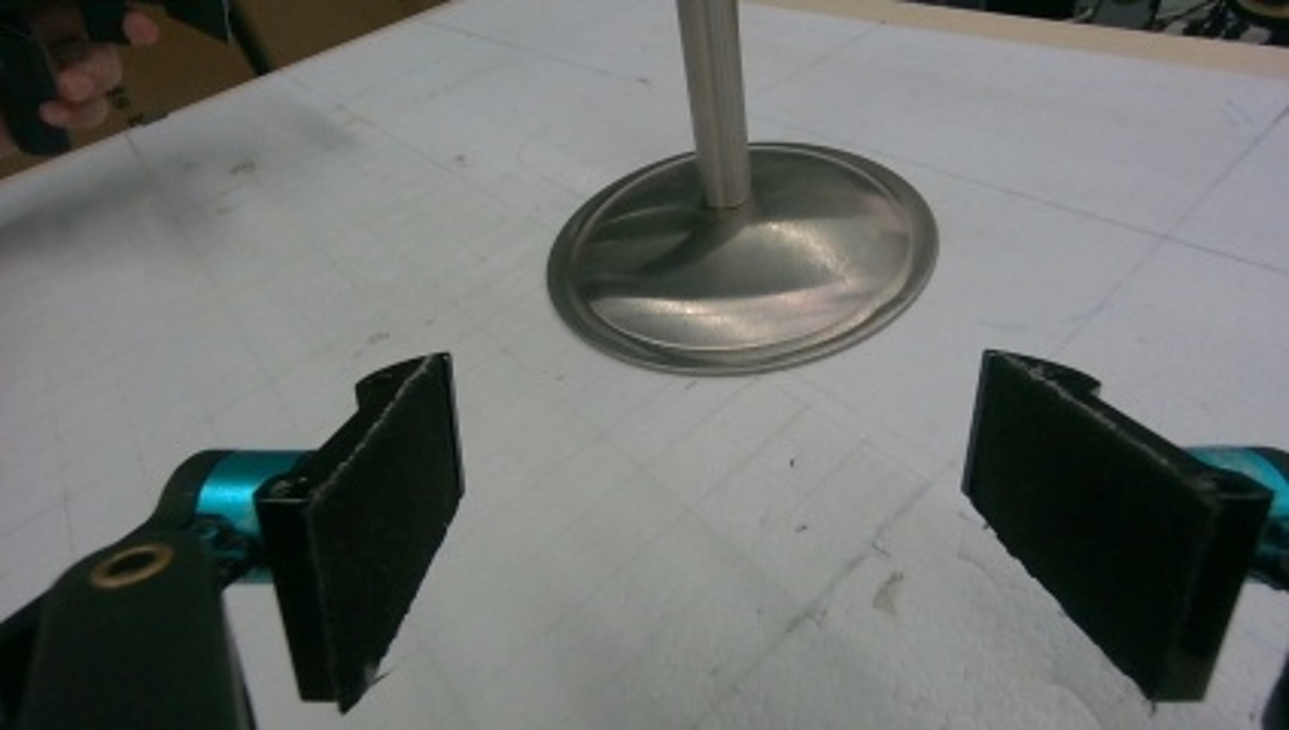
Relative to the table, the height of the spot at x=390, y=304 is 0 cm.
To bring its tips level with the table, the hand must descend 6 cm.
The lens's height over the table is 15 cm.
